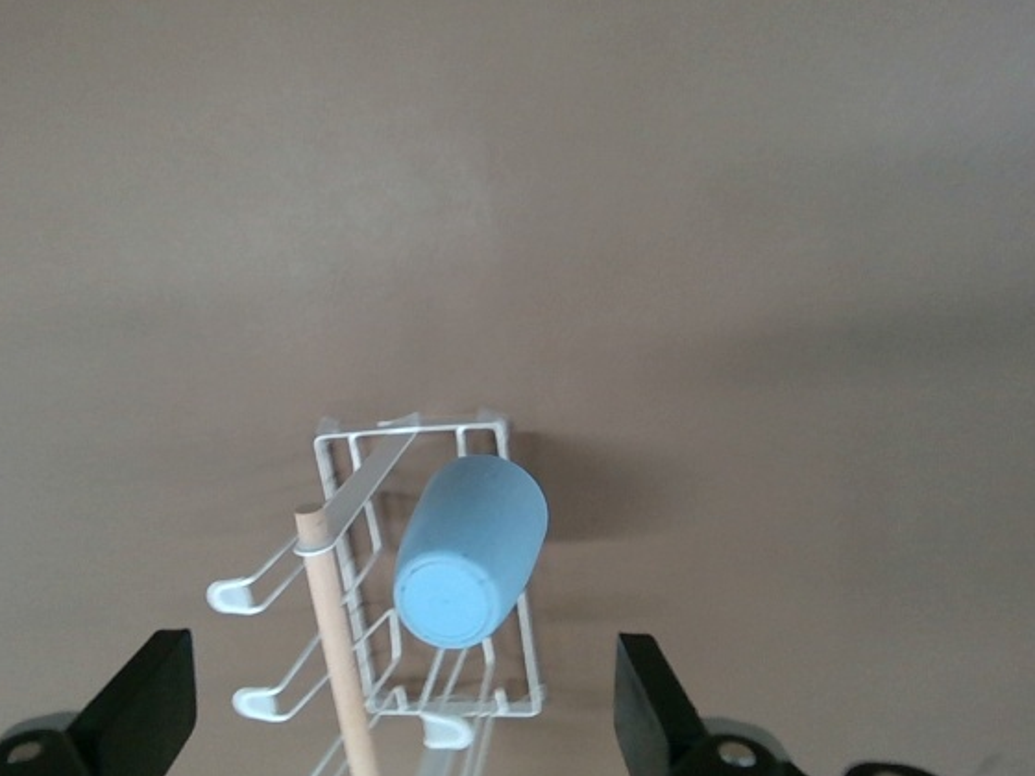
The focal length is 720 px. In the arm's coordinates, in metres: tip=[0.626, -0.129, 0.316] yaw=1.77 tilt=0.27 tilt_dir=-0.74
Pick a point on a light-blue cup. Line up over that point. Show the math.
Light-blue cup: pixel (474, 536)
Where the gripper would land: (542, 380)
Gap right in the picture ≈ -0.018 m
Gap up in the picture ≈ -0.046 m
Picture right, in the arm's axes = (cos(yaw), sin(yaw)) = (cos(1.77), sin(1.77)) = (-0.198, 0.980)
Picture up, in the arm's axes = (-sin(yaw), cos(yaw)) = (-0.980, -0.198)
Move = gap right × picture right + gap up × picture up = -0.018 × (-0.198, 0.980) + (-0.046) × (-0.980, -0.198) = (0.049, -0.009) m
Target = tip + move = (0.626, -0.129) + (0.049, -0.009) = (0.675, -0.138) m
Length of the move = √(0.049² + (-0.009)²) = 0.050 m
Lined up before the move (within 0.02 m)? 0.050 ≥ 0.02, so no
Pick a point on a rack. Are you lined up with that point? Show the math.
Rack: pixel (383, 675)
Where the gripper would land: (542, 380)
Gap right in the picture ≈ -0.114 m
Gap up in the picture ≈ -0.225 m
Picture right, in the arm's axes = (cos(yaw), sin(yaw)) = (cos(1.77), sin(1.77)) = (-0.198, 0.980)
Picture up, in the arm's axes = (-sin(yaw), cos(yaw)) = (-0.980, -0.198)
Move = gap right × picture right + gap up × picture up = -0.114 × (-0.198, 0.980) + (-0.225) × (-0.980, -0.198) = (0.243, -0.067) m
Target = tip + move = (0.626, -0.129) + (0.243, -0.067) = (0.869, -0.196) m
Length of the move = √(0.243² + (-0.067)²) = 0.252 m
Lined up (within 0.02 m)? 0.252 ≥ 0.02, so no
